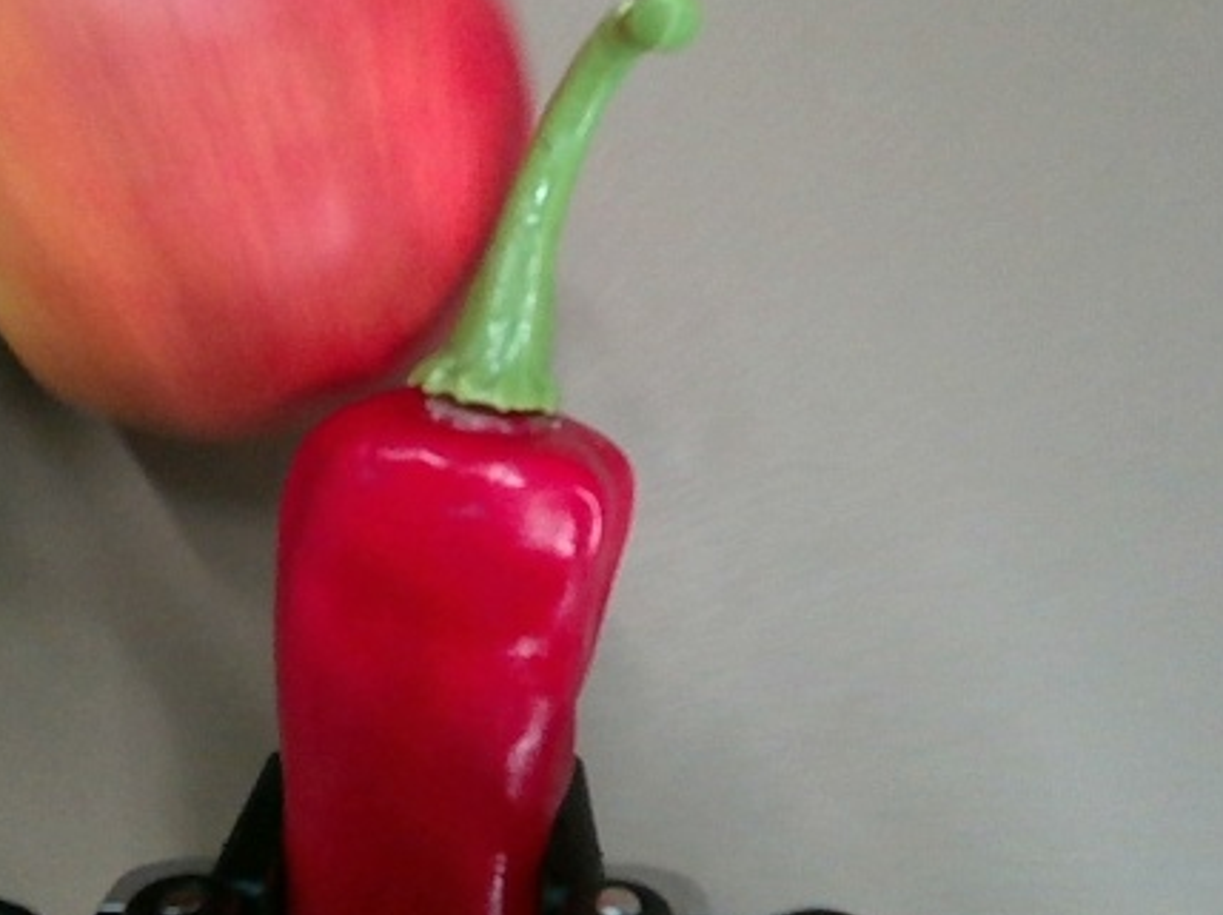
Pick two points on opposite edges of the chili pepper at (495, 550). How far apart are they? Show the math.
True span: about 3.4 cm
Endpoints: (283, 522), (613, 567)
Apparent span = sqrt((613 - 283)^2 + (567 - 522)^2) = 333 px
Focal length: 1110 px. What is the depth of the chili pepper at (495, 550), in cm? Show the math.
Depth = focal length * true span / apparent span = 1110 * 3.4 / 333 = 11.3 cm
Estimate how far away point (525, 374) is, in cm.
11.4
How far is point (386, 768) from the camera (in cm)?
11.3
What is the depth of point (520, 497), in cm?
10.6
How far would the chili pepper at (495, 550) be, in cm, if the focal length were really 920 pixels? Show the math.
Depth = focal length * true span / apparent span = 920 * 3.4 / 333 = 9.4 cm
